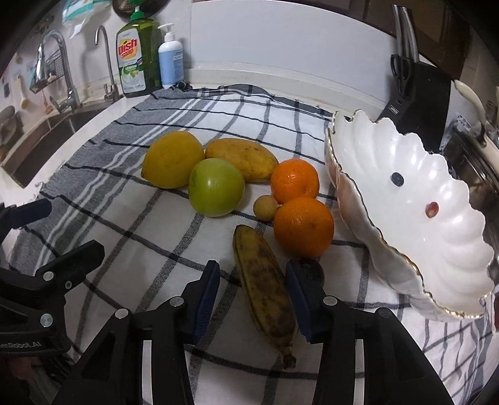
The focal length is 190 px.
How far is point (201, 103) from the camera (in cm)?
31.8
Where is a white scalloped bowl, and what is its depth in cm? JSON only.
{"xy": [405, 237], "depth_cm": 17.1}
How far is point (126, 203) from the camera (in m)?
0.17
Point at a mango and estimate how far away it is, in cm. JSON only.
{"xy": [242, 159], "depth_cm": 17.3}
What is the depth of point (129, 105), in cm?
33.5
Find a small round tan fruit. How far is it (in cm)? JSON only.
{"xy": [265, 208], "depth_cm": 16.0}
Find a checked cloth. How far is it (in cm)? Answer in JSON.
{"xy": [131, 224], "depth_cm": 15.6}
